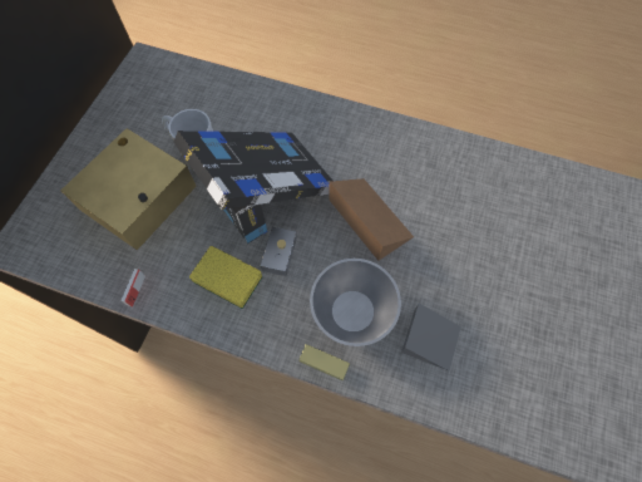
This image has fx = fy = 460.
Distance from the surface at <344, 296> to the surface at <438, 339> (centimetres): 16 cm
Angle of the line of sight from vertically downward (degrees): 25 degrees
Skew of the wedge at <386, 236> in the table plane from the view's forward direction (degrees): 35 degrees
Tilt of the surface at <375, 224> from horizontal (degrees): 37 degrees
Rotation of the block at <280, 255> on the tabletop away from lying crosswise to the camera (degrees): 77 degrees
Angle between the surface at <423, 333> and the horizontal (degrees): 26 degrees
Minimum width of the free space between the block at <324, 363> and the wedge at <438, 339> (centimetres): 8 cm
